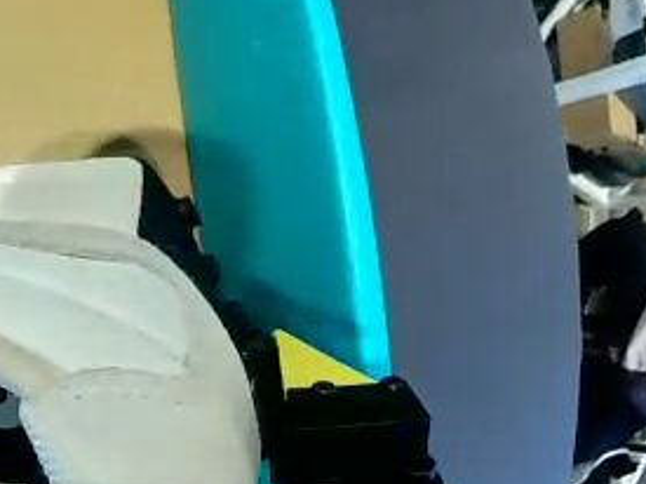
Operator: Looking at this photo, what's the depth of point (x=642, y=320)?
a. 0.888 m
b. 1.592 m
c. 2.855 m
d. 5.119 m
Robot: a
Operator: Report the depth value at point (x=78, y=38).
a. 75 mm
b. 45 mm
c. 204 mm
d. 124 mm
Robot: c
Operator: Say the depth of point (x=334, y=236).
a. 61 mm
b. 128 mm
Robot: b
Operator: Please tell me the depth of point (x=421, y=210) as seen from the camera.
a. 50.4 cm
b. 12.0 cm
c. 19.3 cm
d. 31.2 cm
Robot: d
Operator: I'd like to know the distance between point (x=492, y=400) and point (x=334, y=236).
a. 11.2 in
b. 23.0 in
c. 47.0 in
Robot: a
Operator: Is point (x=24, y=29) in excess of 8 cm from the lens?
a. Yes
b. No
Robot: a
